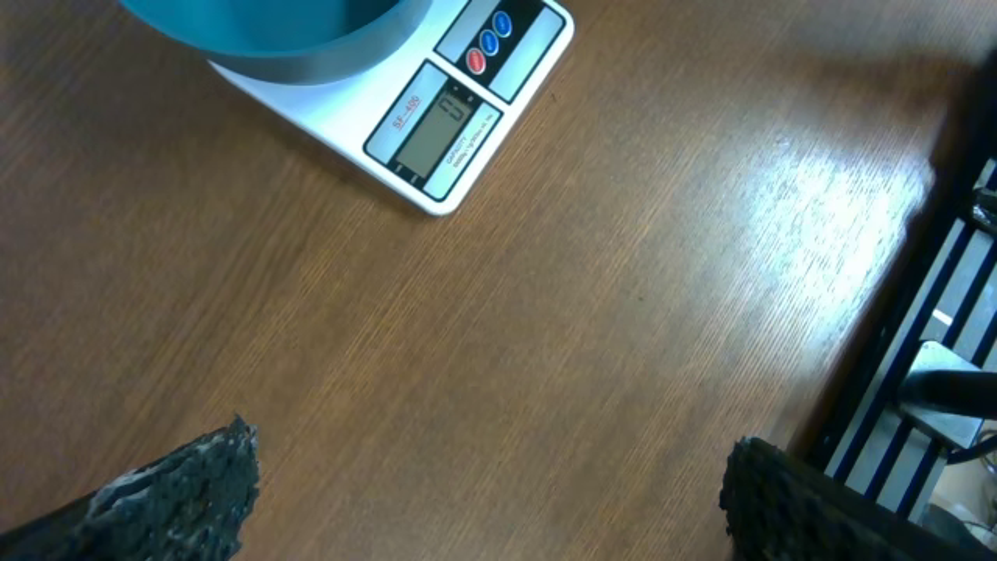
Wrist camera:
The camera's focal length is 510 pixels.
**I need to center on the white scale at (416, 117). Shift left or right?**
left

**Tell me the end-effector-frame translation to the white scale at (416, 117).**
4.8 cm to the left / 2.8 cm up / 23.6 cm forward

